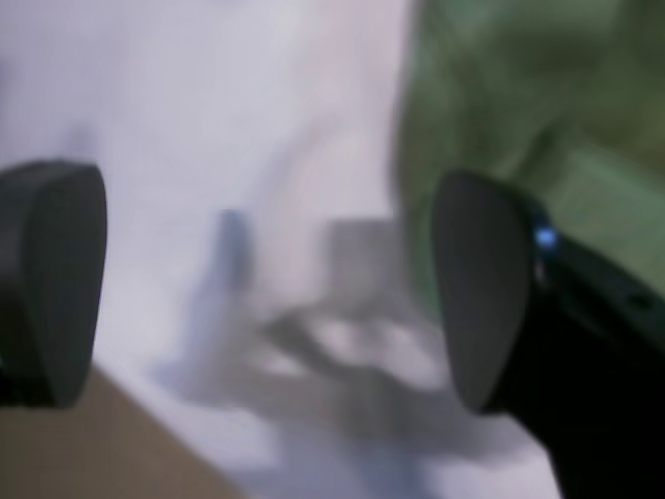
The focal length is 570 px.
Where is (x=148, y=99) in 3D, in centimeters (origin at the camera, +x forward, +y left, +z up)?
(24.0, 8.1, 6.6)

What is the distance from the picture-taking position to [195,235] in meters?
0.240

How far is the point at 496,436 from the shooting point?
0.679 ft

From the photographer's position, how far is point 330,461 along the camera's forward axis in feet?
0.762

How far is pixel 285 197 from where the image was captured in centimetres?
22.3

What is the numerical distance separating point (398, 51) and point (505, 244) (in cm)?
13.7

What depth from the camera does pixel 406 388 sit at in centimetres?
21.6

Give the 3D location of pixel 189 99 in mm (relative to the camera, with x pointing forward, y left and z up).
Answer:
(233, 61, 63)

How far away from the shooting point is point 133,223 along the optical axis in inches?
9.88

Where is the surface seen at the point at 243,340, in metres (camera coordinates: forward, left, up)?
(0.238, 0.038, -0.039)

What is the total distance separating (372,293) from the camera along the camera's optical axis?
21.6cm

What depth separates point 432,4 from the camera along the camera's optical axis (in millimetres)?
195

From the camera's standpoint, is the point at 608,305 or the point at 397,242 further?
the point at 397,242

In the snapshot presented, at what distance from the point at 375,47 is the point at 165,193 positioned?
107 millimetres

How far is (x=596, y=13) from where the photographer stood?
0.180 metres

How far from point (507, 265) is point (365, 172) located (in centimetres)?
13.3

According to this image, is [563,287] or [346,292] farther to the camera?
[346,292]

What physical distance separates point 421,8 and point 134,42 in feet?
0.408

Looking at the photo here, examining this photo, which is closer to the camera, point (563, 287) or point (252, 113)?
point (563, 287)

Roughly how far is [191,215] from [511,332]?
18.2 cm

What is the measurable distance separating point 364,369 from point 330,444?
0.037 meters
